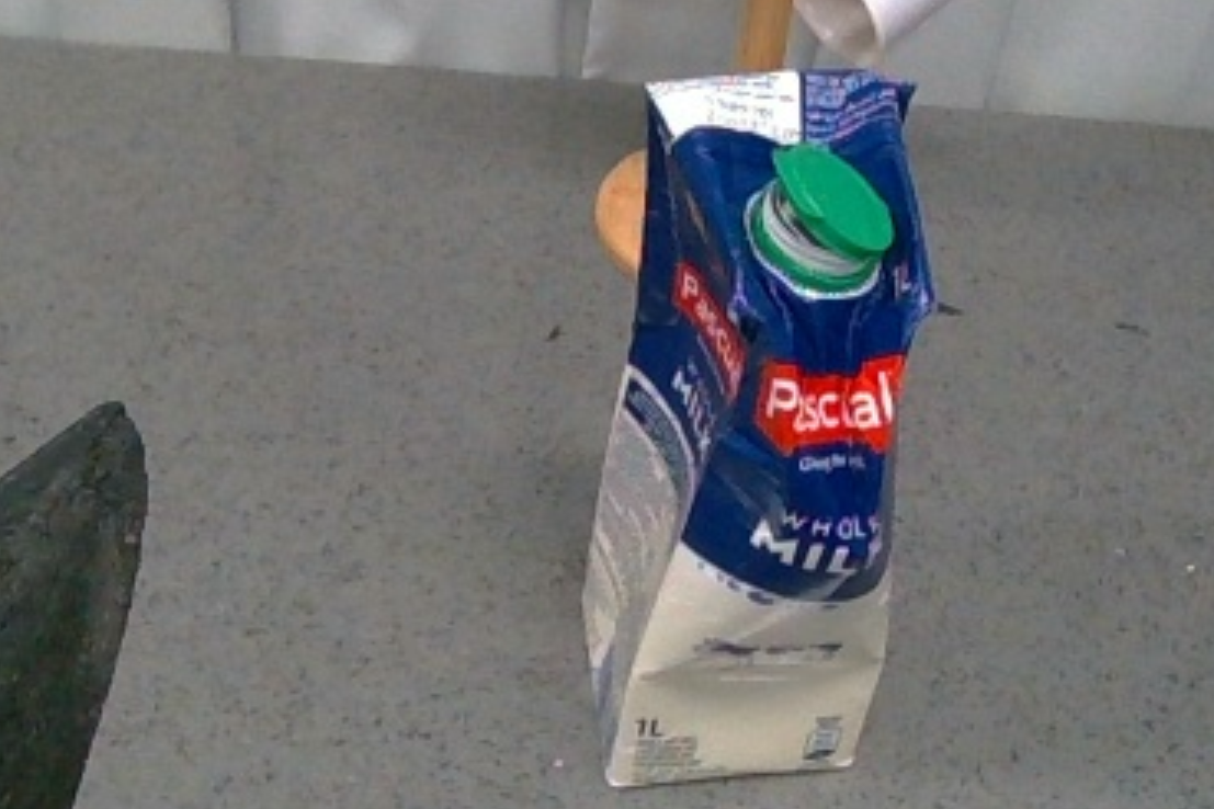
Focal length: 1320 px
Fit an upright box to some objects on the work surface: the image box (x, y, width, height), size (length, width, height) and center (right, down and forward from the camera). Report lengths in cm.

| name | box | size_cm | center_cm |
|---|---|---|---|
| blue and white milk carton | [582, 72, 349, 714] | [7.8, 7.4, 20.1] | [3.9, 2.4, 35.2] |

